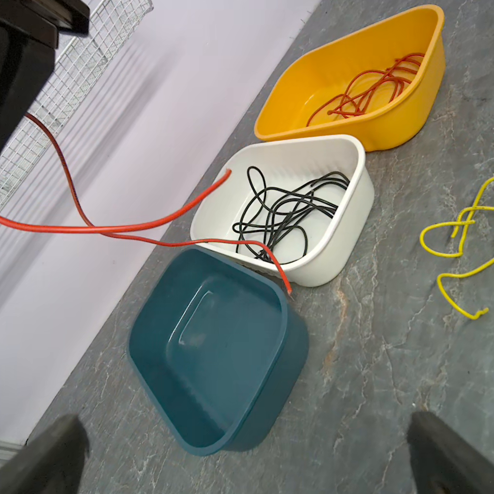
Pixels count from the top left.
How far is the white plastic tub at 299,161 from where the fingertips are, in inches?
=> 15
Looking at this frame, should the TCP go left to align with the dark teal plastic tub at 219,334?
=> Yes.
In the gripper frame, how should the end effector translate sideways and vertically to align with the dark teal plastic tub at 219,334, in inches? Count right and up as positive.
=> -1, -8
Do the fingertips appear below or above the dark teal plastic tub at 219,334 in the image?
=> Below.
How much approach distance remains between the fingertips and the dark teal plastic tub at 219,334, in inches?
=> 11
